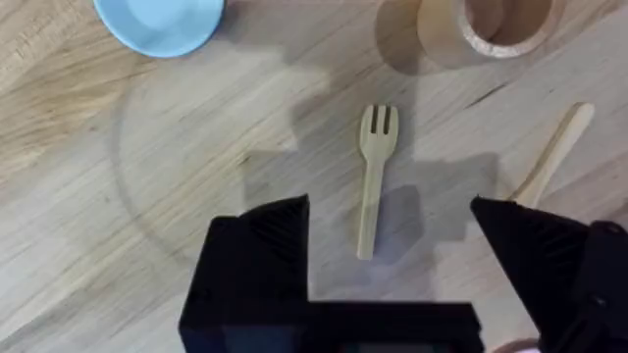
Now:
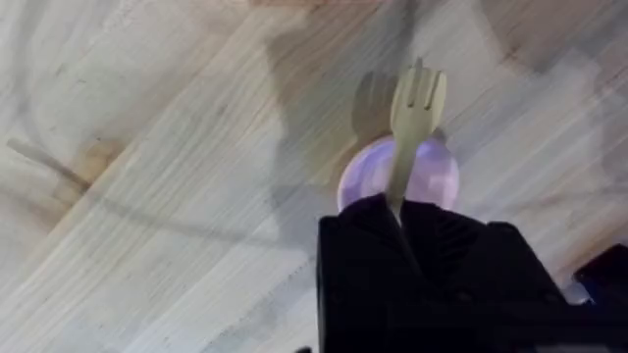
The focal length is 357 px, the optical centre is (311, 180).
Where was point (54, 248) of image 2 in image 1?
out of view
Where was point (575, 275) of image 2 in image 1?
out of view
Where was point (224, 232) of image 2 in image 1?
out of view
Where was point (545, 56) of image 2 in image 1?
out of view
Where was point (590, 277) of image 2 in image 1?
out of view
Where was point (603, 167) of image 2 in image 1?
out of view
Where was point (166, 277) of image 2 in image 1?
out of view
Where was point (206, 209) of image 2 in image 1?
out of view
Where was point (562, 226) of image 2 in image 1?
out of view
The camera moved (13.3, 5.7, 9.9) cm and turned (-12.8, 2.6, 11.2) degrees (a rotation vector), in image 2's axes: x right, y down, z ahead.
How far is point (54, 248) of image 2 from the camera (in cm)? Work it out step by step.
Match in image 1: out of view, so can't triangulate
Depth ≈ 22.5 cm
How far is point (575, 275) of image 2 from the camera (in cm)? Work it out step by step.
Match in image 1: out of view, so can't triangulate
Depth ≈ 29.9 cm
